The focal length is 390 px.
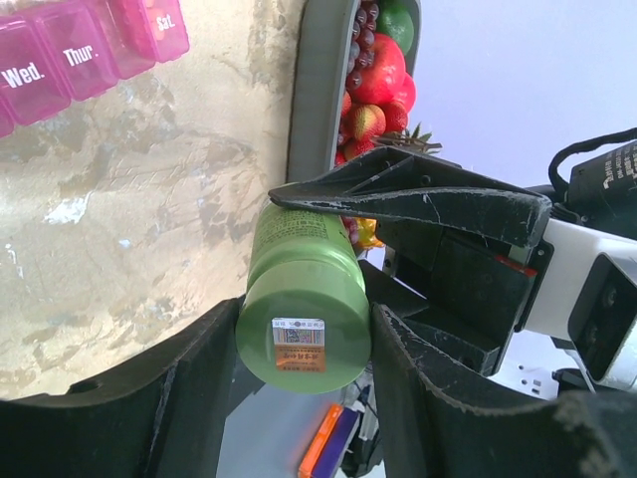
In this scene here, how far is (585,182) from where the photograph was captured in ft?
0.705

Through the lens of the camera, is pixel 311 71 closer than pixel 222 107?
No

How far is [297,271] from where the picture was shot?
0.443ft

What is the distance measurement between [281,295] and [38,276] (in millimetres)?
173

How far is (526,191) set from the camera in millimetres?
162

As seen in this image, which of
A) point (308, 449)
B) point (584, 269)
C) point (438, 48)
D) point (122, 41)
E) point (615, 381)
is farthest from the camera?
point (308, 449)

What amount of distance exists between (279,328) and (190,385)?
53 millimetres

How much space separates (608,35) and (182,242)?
0.661 meters

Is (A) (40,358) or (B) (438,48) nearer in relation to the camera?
(A) (40,358)

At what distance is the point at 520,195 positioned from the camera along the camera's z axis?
0.159 m

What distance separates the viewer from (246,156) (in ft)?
1.194

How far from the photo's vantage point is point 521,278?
17.7 centimetres

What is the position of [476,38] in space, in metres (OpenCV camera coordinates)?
(0.249, -0.335, 0.632)

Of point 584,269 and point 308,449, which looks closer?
point 584,269

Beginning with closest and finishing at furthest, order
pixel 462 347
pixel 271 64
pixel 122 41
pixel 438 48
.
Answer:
pixel 462 347 → pixel 122 41 → pixel 271 64 → pixel 438 48

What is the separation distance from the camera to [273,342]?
0.452ft

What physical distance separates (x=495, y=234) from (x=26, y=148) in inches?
9.09

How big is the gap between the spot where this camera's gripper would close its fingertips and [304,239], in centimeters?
2.6

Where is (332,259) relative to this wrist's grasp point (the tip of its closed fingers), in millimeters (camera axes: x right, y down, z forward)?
(11, -18, 1)

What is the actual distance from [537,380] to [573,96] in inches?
17.41

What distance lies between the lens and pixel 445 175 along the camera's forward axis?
19.6cm

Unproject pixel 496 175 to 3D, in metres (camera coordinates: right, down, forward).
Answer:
(0.302, -0.117, 0.680)

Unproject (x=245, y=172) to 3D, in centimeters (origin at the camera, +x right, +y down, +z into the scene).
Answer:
(-7.6, -6.6, 36.9)

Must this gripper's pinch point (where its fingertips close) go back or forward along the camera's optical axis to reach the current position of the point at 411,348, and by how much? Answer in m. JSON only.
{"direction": "back", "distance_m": 0.054}

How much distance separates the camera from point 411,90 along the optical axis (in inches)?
20.46

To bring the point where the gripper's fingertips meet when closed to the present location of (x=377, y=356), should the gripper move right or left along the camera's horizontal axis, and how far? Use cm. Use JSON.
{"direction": "right", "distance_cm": 2.2}

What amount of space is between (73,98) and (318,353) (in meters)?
0.170
